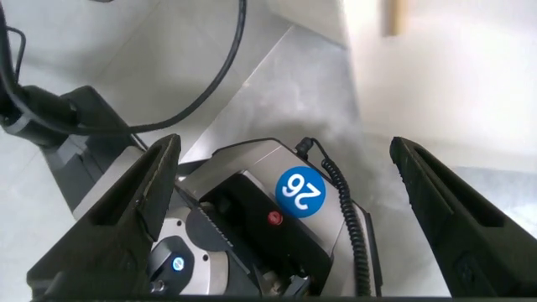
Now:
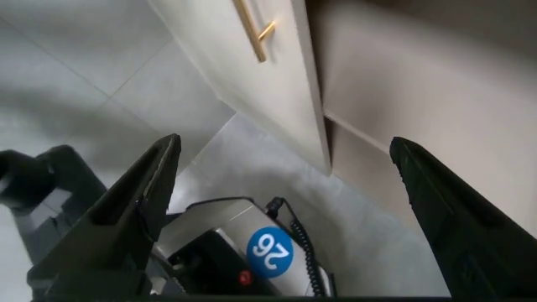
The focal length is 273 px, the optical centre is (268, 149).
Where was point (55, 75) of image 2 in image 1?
out of view
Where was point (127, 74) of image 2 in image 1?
out of view
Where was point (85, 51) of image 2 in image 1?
out of view
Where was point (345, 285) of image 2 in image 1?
[380, 233]
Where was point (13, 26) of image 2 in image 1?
out of view
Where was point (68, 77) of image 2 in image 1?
out of view
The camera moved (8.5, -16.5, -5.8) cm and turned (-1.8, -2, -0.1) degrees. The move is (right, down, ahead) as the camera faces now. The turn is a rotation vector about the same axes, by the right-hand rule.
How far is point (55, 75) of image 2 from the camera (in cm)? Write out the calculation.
Same point in image 1: out of view, so can't triangulate
Depth ≈ 51.6 cm
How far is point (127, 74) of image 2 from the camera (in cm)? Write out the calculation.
Same point in image 1: out of view, so can't triangulate
Depth ≈ 60.6 cm
